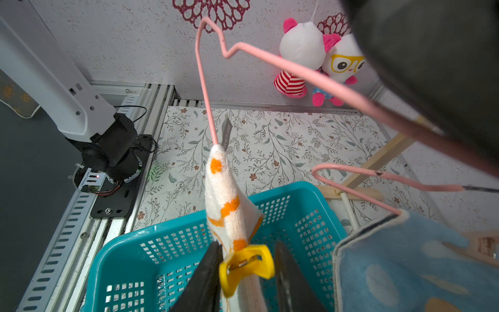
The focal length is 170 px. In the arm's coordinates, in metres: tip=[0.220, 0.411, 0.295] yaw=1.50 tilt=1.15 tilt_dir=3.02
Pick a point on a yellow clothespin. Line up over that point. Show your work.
Yellow clothespin: at (241, 263)
Where the gripper would land: (248, 252)
Gap right in the picture ≈ -0.004 m
Gap up in the picture ≈ -0.005 m
Picture right, in the arm's axes = (cos(yaw), sin(yaw)) = (cos(1.50), sin(1.50)) = (0.071, 0.997)
Picture up, in the arm's axes = (-sin(yaw), cos(yaw)) = (-0.997, 0.071)
Move = gap right * picture right + gap up * picture up = -0.004 * (0.071, 0.997) + (-0.005) * (-0.997, 0.071) = (0.005, -0.004) m
Target = tip + move = (0.220, 0.411) + (0.005, -0.004) = (0.225, 0.407) m
Length of the move = sqrt(0.005^2 + (-0.004)^2) = 0.006 m
Lined up already (within 0.02 m)? 0.006 < 0.02, so yes
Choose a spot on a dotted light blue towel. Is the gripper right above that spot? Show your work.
Dotted light blue towel: at (395, 270)
Where the gripper would land: (248, 252)
Gap right in the picture ≈ 0.232 m
Gap up in the picture ≈ 0.018 m (measured parallel to the ground, though from here the point appears below the landing spot)
Picture right, in the arm's axes = (cos(yaw), sin(yaw)) = (cos(1.50), sin(1.50)) = (0.071, 0.997)
Picture up, in the arm's axes = (-sin(yaw), cos(yaw)) = (-0.997, 0.071)
Move = gap right * picture right + gap up * picture up = 0.232 * (0.071, 0.997) + 0.018 * (-0.997, 0.071) = (-0.001, 0.233) m
Target = tip + move = (0.220, 0.411) + (-0.001, 0.233) = (0.219, 0.644) m
Length of the move = sqrt((-0.001)^2 + 0.233^2) = 0.233 m
Lined up (within 0.02 m)? 0.233 >= 0.02, so no
